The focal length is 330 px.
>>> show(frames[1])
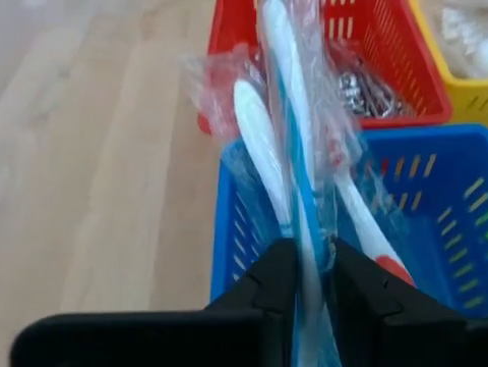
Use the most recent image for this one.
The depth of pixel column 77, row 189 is 8.5in.
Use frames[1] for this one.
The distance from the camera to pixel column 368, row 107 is 7.1in.
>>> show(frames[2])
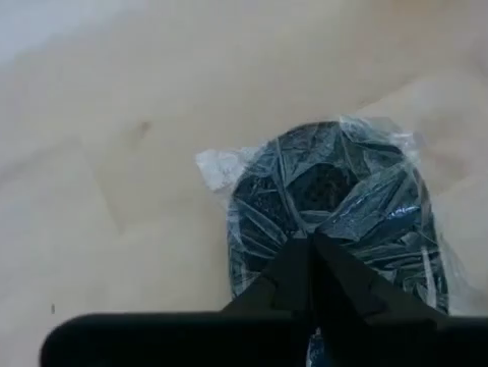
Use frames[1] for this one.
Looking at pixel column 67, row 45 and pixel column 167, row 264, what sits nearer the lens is pixel column 167, row 264.
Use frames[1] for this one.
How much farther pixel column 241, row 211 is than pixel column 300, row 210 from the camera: 1.2in.
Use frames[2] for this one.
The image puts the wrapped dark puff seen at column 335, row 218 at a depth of 4.6in.
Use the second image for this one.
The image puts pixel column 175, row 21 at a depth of 6.3in.
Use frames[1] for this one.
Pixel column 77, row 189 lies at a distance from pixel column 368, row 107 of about 7.3in.
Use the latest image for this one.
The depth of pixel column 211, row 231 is 5.1in.
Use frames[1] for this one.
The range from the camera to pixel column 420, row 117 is 5.3in.
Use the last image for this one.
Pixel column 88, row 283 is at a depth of 5.1in.
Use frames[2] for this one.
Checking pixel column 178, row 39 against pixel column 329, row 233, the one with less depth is pixel column 329, row 233.
